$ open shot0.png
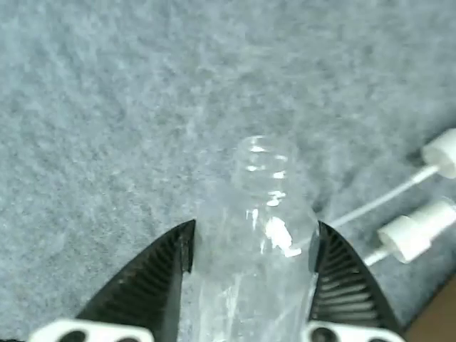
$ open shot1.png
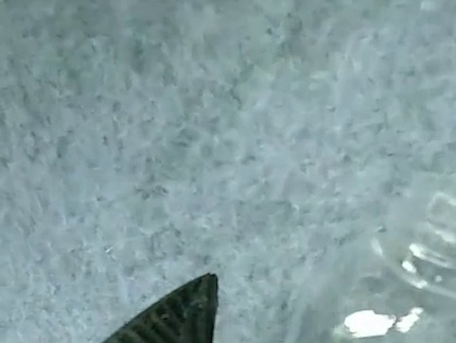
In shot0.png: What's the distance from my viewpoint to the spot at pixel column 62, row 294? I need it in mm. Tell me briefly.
The spot at pixel column 62, row 294 sits about 178 millimetres away.
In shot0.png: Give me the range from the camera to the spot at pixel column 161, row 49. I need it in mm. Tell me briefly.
It's roughly 154 millimetres from the lens.
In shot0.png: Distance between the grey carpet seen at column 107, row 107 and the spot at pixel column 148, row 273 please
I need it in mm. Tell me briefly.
Close to 97 millimetres.
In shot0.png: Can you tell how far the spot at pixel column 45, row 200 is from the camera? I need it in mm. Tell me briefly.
The depth is 166 millimetres.
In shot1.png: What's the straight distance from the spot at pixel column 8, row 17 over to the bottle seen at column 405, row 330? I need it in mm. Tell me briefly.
approx 155 millimetres
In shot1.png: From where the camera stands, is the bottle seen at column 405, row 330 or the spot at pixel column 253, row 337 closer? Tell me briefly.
The bottle seen at column 405, row 330 is nearer the lens.
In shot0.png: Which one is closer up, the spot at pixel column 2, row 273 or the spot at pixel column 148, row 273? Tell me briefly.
Going with the spot at pixel column 148, row 273.
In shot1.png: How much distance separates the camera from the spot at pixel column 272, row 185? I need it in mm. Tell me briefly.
129 millimetres.
